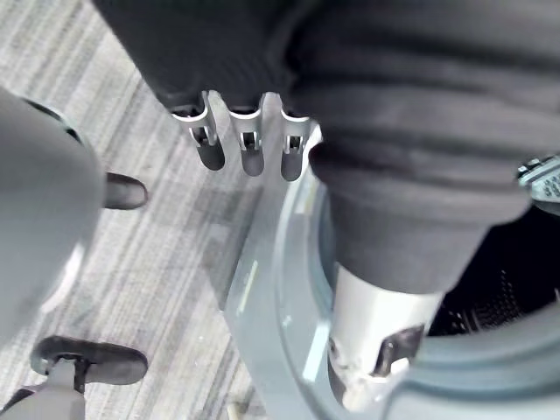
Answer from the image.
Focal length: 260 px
**Question:** Guess how far the spot at pixel (x=71, y=219) is from the lens.
**Answer:** Approximately 12.1 cm.

**Question:** Depth order question: does the spot at pixel (x=200, y=398) come after the spot at pixel (x=167, y=84) going away from the camera? Yes or no?
**Answer:** yes

**Question:** which is nearer, the spot at pixel (x=123, y=206) or the spot at pixel (x=171, y=230)
**Answer:** It's the spot at pixel (x=123, y=206).

**Question:** how far away is the spot at pixel (x=372, y=245) from the camera in this shot
**Answer:** I'd estimate 5.5 cm.

**Question:** What is the distance between the spot at pixel (x=529, y=325) and the spot at pixel (x=123, y=206), measured point to point?
**Answer:** Close to 52.3 cm.

**Question:** What's the range from the camera to the spot at pixel (x=529, y=325)?
**Answer:** It's 16.3 cm away.

